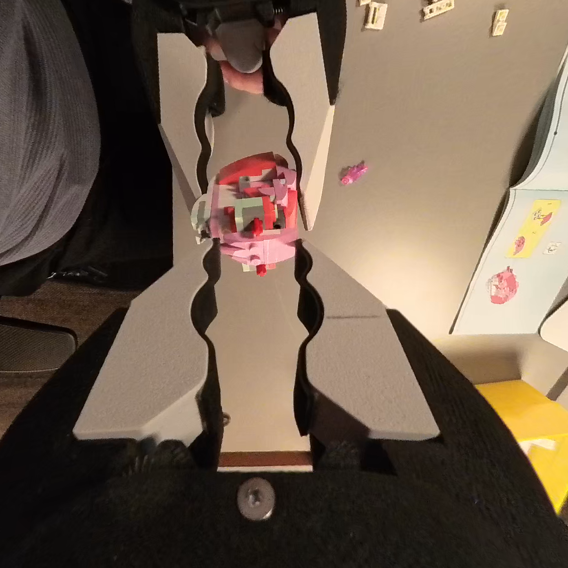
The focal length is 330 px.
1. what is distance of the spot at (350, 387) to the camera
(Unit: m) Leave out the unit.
0.074
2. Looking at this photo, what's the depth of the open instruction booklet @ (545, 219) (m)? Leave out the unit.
0.382
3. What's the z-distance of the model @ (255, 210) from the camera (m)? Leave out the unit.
0.143
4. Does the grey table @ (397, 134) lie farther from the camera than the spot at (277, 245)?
Yes
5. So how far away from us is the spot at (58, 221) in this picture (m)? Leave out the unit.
0.329
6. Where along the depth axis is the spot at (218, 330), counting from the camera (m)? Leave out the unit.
0.400
